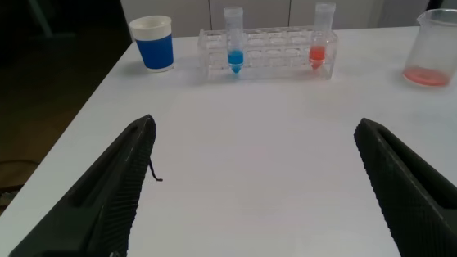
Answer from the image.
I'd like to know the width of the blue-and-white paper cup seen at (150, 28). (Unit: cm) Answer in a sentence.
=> The blue-and-white paper cup seen at (150, 28) measures 6.2 cm across.
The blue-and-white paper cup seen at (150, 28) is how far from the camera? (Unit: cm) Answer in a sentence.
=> The estimated depth of the blue-and-white paper cup seen at (150, 28) from the camera is 47.0 cm.
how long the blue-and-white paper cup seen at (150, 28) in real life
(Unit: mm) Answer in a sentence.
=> Based on the photo, the length of the blue-and-white paper cup seen at (150, 28) is estimated at 105 mm.
